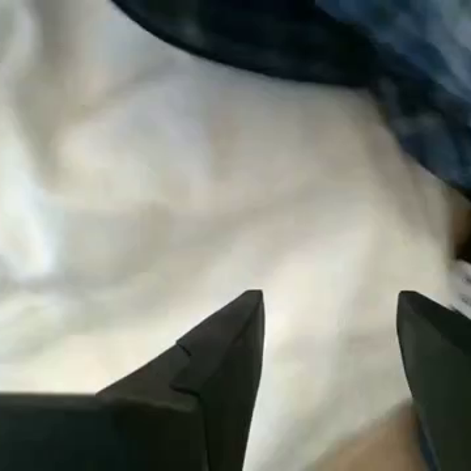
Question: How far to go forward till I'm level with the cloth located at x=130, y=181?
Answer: 6.5 centimeters forward.

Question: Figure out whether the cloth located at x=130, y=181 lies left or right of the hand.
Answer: Easy: left.

